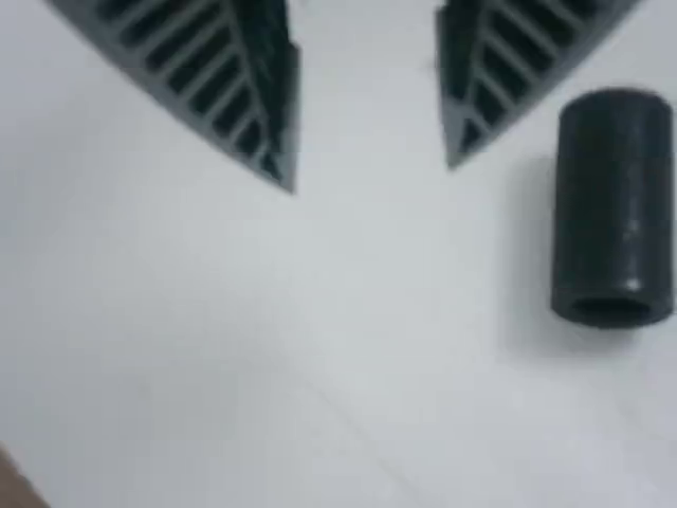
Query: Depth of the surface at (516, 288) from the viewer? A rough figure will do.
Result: I'd say 8 inches.
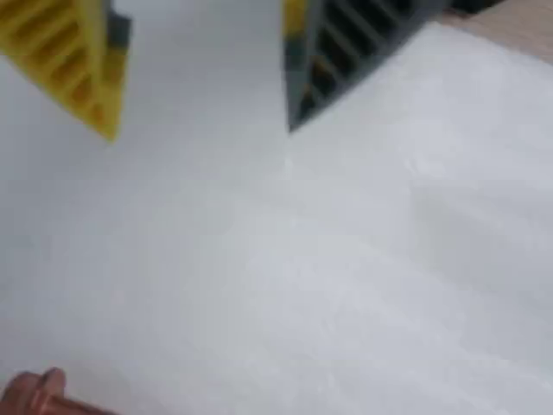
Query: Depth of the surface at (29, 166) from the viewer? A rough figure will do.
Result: I'd say 8 inches.
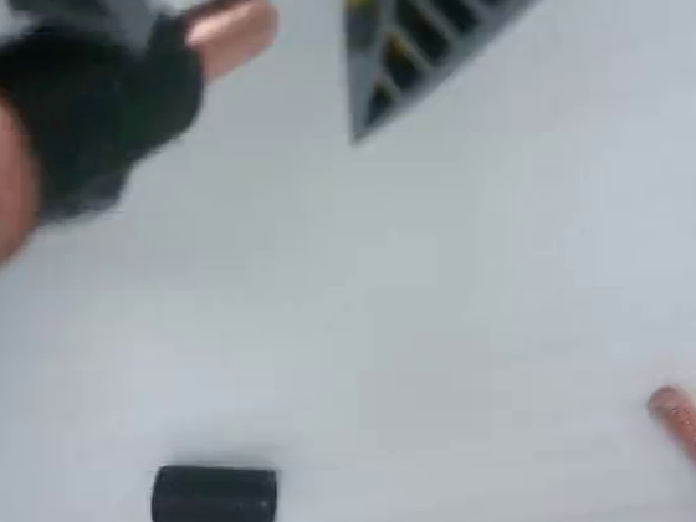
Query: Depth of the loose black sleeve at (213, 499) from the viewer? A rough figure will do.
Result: I'd say 9 inches.
